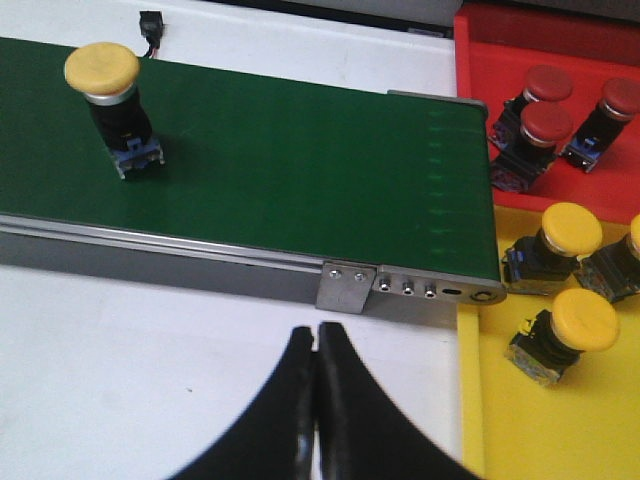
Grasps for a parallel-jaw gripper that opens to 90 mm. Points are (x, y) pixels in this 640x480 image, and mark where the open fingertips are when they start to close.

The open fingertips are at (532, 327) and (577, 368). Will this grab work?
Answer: No

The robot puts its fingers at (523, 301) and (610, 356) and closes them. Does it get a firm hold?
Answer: Yes

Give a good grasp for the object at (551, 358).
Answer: [[527, 296], [599, 378]]

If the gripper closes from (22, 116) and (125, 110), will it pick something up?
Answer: No

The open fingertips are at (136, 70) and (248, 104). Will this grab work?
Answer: No

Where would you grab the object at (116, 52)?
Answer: [[60, 119], [167, 92]]

